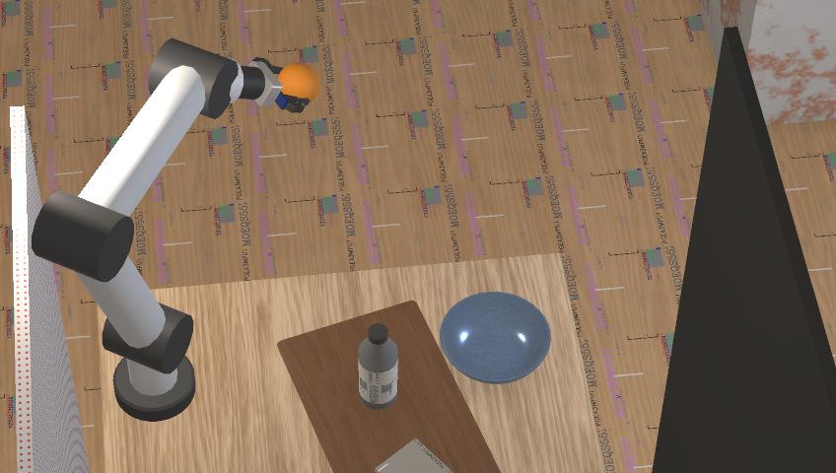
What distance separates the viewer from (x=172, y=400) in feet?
11.60

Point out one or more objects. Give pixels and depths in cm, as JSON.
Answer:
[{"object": "bowl", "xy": [495, 337], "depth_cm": 365.4}]

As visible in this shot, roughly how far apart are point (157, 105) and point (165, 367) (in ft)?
1.27

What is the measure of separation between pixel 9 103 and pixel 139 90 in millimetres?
273

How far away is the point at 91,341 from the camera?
4520 mm

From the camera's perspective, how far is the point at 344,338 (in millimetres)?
3653

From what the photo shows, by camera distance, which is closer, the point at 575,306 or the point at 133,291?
the point at 133,291

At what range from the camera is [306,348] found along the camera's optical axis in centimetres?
364.0

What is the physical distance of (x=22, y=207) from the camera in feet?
10.65

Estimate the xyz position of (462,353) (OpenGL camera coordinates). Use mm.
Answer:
(70, -181, -3630)

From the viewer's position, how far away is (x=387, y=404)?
356.5cm

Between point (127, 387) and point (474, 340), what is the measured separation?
0.54m

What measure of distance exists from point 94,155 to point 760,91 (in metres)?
1.38

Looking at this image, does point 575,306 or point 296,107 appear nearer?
point 296,107

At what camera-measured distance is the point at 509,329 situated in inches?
143.98

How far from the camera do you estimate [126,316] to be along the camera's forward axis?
3312 mm

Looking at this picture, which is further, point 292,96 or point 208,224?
point 208,224

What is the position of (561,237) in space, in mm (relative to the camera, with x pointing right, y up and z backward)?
(288, -3, -4694)
